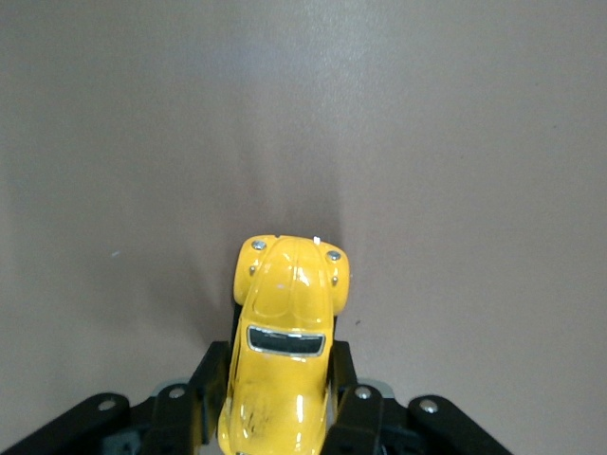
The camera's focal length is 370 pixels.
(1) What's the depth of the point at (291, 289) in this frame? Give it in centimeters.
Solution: 13.6 centimeters
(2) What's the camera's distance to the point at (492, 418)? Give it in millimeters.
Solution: 183 millimeters
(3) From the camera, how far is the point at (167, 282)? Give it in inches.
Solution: 6.4 inches
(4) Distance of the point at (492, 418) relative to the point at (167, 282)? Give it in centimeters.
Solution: 17.3 centimeters
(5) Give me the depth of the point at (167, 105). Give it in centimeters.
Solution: 15.7 centimeters
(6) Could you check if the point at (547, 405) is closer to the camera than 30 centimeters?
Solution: yes
